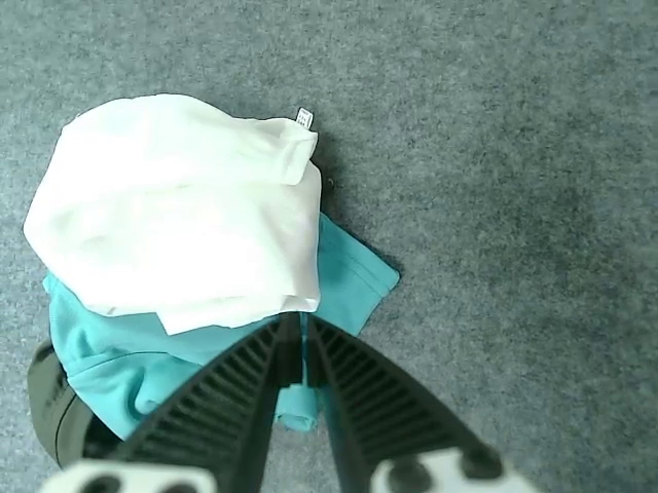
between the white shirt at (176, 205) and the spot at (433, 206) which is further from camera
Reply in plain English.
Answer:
I'd go with the spot at (433, 206).
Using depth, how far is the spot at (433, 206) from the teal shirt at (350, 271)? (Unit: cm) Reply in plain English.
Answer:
~6.3 cm
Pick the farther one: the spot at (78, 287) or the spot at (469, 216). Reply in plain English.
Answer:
It would be the spot at (469, 216).
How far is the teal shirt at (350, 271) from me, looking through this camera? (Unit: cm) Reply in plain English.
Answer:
Its depth is about 27.3 cm.
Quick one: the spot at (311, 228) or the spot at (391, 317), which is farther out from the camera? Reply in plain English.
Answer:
My answer is the spot at (391, 317).
